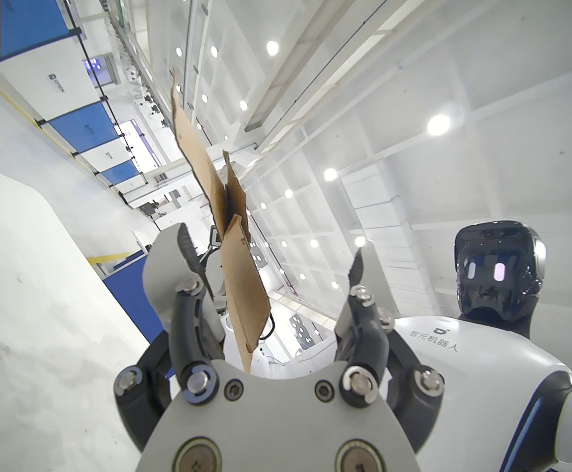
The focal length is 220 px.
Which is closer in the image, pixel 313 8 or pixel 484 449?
pixel 484 449

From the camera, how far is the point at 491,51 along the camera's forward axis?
297.6cm

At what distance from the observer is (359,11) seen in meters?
3.61

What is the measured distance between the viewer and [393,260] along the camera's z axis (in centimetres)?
550.7

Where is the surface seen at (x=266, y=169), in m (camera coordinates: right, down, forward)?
(-0.440, -2.602, 7.665)

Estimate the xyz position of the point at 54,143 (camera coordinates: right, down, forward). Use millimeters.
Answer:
(-3620, -1593, 3174)

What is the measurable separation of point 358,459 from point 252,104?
6470mm

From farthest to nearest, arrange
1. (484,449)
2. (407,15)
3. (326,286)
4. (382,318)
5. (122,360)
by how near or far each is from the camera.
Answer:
(326,286) > (407,15) > (122,360) > (484,449) > (382,318)

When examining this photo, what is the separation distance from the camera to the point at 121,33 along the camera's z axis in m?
4.87

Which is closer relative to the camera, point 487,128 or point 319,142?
point 487,128

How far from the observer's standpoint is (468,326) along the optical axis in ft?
1.13

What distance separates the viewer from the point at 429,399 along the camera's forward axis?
65 millimetres

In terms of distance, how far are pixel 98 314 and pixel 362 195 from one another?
5.75 m

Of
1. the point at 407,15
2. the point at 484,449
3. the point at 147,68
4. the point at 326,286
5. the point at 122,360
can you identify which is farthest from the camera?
the point at 326,286

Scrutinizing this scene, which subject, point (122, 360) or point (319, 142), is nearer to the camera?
point (122, 360)

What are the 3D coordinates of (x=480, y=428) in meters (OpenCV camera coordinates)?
(0.251, 0.232, 0.231)

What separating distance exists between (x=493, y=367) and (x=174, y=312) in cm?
41.6

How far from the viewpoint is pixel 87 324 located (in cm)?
39.6

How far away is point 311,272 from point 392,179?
438.9 cm

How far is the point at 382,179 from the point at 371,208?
29.49 inches

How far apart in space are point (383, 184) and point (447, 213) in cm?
146.8

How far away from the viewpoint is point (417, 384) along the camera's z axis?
0.07m

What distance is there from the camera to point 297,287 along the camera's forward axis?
8.83 metres
